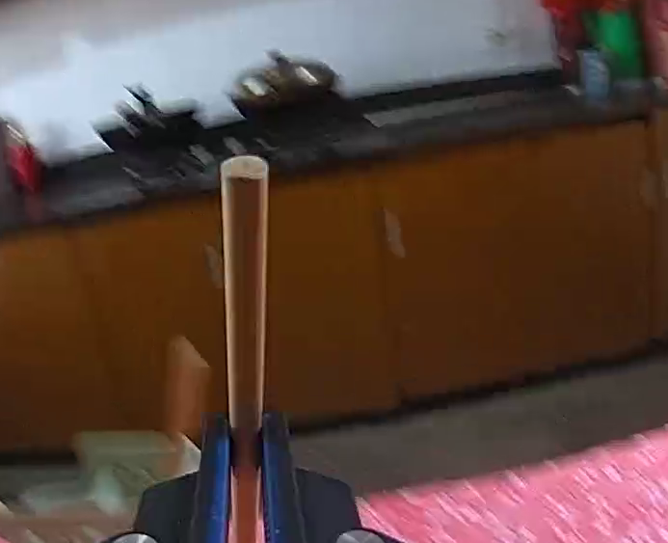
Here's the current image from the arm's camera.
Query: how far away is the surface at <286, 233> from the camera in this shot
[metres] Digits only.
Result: 1.45
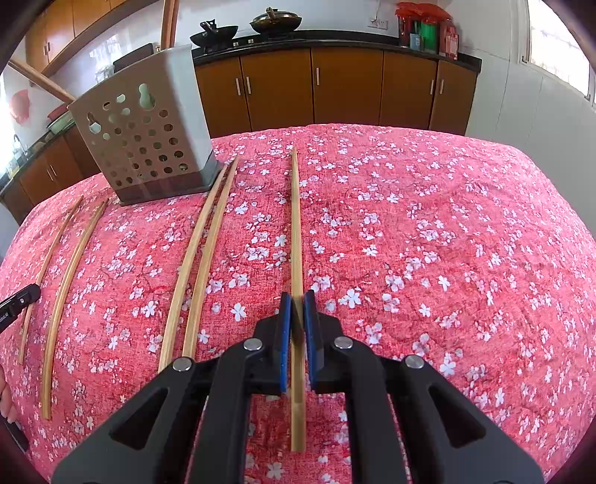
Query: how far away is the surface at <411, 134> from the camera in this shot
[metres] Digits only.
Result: 0.29
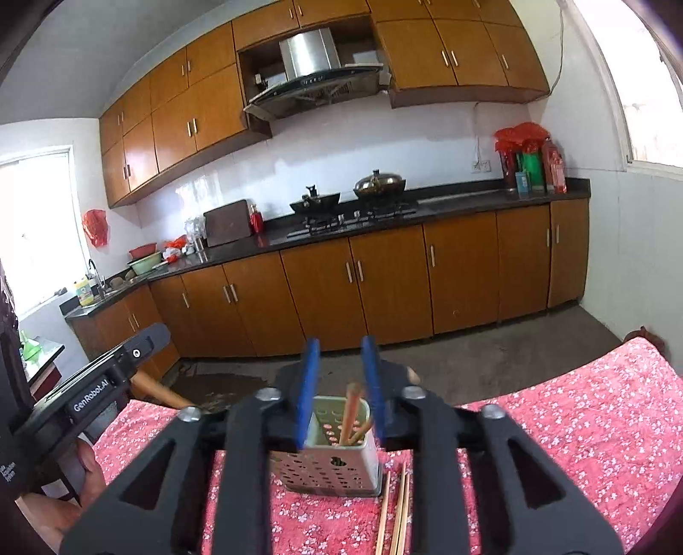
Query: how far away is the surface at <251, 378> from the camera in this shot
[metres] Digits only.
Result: 1.56
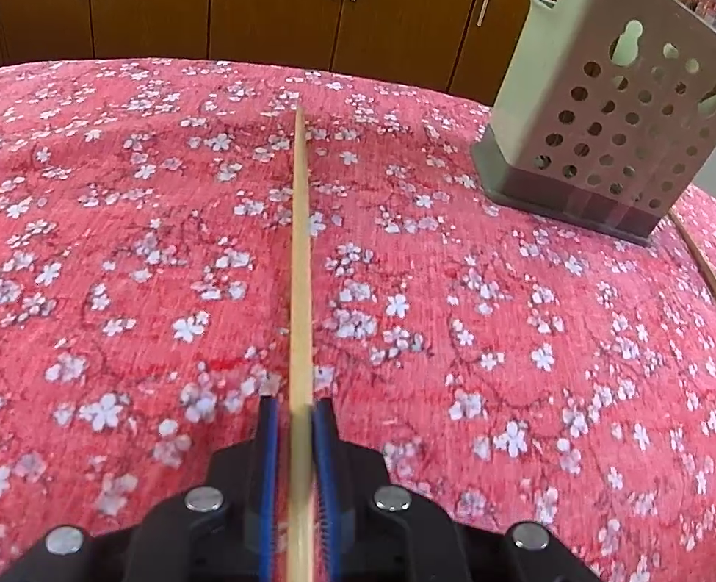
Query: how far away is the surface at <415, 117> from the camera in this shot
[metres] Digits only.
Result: 0.27
